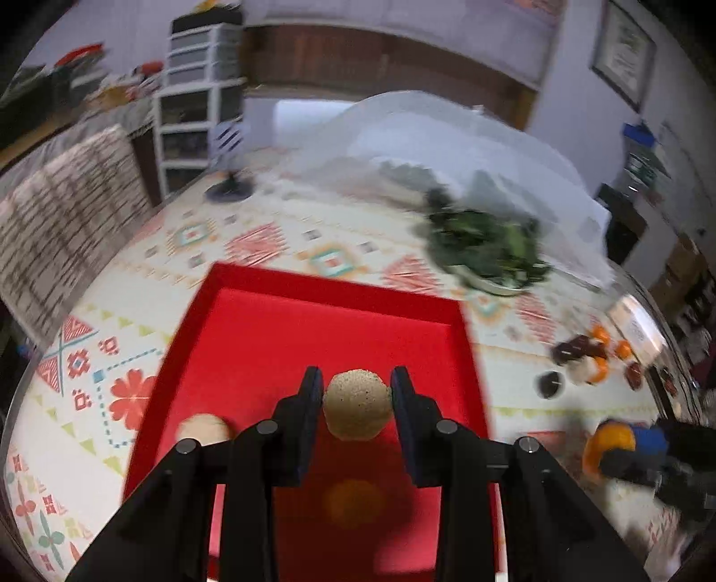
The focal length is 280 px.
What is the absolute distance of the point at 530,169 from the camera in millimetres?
419

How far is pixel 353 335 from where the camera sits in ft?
0.778

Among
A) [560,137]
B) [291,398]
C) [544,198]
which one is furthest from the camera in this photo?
[560,137]

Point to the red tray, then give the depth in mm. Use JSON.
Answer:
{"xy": [268, 323], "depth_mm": 228}

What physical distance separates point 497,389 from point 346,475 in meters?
0.161

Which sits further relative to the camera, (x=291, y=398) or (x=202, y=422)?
(x=202, y=422)

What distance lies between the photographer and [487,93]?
1.013 metres

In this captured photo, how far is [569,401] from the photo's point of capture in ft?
0.751

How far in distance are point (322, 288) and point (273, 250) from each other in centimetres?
10.1

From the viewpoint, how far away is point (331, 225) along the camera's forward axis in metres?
0.354

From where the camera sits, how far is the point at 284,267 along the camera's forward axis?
11.15 inches

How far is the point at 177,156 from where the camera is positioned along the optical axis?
1.036 m

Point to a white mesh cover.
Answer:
(447, 148)

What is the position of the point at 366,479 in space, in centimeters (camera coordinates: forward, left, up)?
(15.7, -0.6, -11.8)

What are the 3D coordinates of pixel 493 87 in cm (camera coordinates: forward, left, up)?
(97.9, -71.5, 112.6)

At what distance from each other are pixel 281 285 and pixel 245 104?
1.432m

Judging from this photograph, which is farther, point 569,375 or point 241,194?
point 241,194

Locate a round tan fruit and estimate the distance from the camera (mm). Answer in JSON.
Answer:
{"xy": [356, 404], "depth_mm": 108}

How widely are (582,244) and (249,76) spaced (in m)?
1.612

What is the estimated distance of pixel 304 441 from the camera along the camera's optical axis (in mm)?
78
